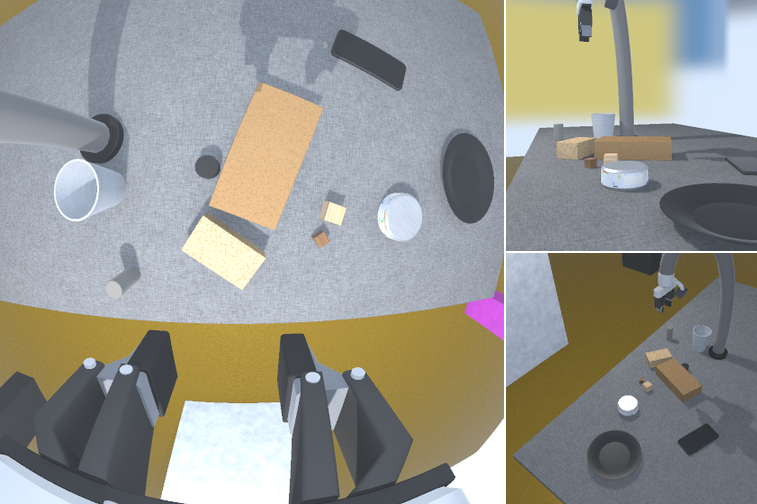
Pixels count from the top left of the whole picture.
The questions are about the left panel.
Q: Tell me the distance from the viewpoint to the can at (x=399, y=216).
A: Roughly 36.6 centimetres.
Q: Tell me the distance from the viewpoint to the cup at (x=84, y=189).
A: Roughly 33.9 centimetres.
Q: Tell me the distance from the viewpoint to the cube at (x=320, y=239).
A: Roughly 38.9 centimetres.
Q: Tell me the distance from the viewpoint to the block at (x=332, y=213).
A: Roughly 36.9 centimetres.
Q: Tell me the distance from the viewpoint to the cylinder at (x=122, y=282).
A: Roughly 35.4 centimetres.
